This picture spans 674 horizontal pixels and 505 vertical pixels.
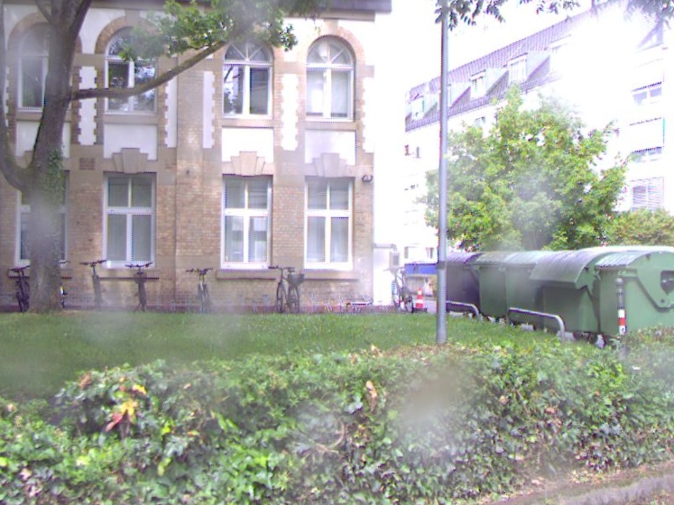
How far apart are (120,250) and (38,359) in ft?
41.9

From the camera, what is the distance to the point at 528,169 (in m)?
37.3

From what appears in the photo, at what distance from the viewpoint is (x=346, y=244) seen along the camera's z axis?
22.9m

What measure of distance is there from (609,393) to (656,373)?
1.97 ft

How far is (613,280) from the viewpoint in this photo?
11.4 m

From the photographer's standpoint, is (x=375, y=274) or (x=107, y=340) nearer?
(x=107, y=340)

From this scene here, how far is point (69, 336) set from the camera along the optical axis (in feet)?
35.4

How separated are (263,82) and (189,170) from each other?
2966mm

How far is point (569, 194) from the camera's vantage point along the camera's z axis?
3680 centimetres

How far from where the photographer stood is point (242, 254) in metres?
22.3

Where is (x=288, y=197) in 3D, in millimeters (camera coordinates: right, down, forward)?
(-1265, -1336, 22245)

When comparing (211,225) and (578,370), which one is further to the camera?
(211,225)

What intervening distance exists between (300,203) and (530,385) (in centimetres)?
1759

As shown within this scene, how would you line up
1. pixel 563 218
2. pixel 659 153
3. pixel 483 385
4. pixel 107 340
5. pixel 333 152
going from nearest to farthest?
pixel 483 385 → pixel 107 340 → pixel 333 152 → pixel 563 218 → pixel 659 153

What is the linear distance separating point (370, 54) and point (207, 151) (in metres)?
4.81

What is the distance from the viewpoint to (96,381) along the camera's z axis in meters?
7.73

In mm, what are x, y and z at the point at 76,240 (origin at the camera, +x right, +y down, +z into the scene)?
(-6351, -278, 21007)

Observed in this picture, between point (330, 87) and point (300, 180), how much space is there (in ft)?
8.44

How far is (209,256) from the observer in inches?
858

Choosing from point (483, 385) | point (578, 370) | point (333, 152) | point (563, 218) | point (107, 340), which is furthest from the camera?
point (563, 218)

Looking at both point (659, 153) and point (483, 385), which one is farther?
point (659, 153)

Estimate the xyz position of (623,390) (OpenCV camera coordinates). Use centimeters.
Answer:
(177, 83, 579)

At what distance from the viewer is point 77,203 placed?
68.9 feet
